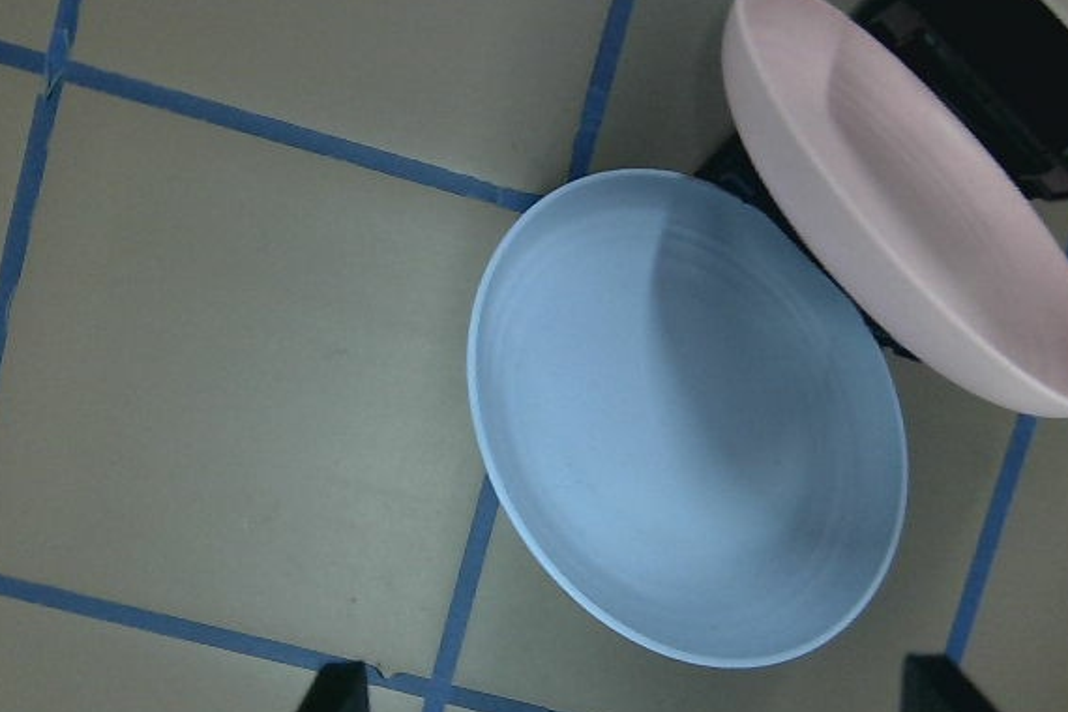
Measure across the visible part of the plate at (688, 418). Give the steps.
Actual span ~ 19.8 cm
Opposite edges: (505, 242), (865, 603)
Span in the image = sqrt((865 - 505)**2 + (603 - 242)**2) = 510 px
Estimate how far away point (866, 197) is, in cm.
35.7
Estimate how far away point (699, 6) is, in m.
0.40
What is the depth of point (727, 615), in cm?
34.3
